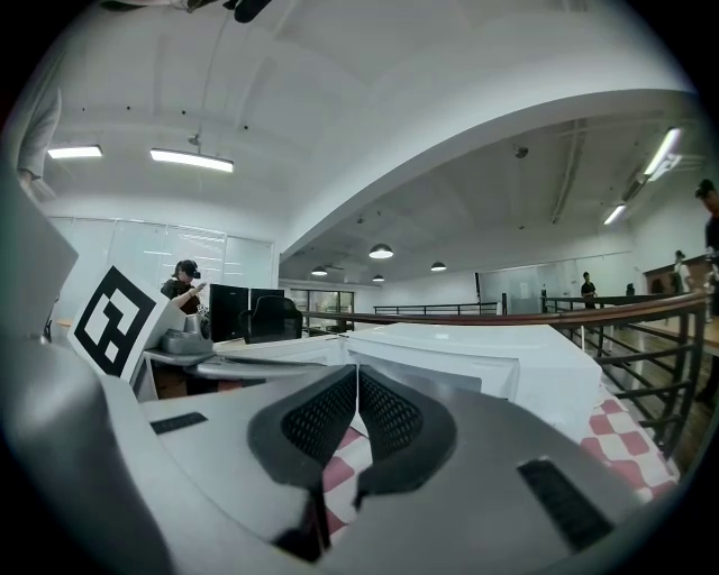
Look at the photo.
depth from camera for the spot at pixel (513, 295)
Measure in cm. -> 415.5 centimeters
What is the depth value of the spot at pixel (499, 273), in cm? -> 455.0 centimeters
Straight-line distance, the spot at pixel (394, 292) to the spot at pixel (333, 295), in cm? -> 238.1 centimeters
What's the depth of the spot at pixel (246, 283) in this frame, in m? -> 2.826 meters
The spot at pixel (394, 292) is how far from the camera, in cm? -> 648.5 centimeters
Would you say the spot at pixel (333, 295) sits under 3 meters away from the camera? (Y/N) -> N
